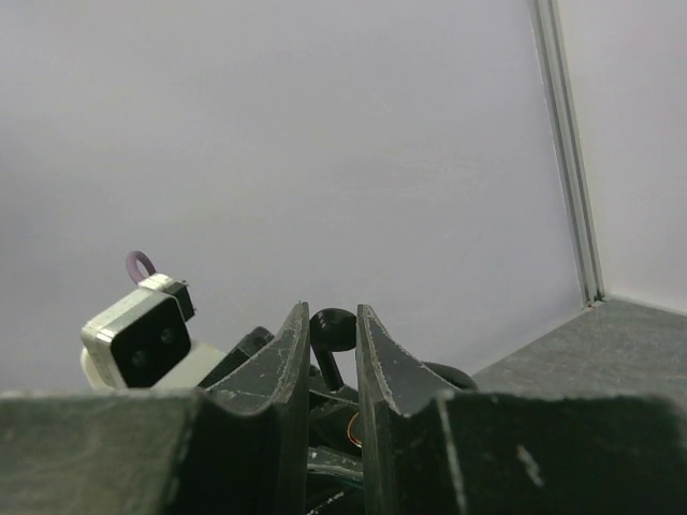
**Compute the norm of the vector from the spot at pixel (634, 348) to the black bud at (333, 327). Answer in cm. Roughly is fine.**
They're about 67cm apart.

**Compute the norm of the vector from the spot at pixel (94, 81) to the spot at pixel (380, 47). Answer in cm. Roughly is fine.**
They're about 40cm apart.

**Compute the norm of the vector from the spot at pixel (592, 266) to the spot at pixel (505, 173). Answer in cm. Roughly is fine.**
They're about 27cm apart.

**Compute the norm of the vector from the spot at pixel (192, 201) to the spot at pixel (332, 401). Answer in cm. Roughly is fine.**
They're about 45cm apart.

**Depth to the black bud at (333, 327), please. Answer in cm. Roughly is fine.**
Somewhere near 15cm.

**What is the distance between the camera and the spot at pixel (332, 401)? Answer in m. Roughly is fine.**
The camera is 0.21m from the spot at pixel (332, 401).

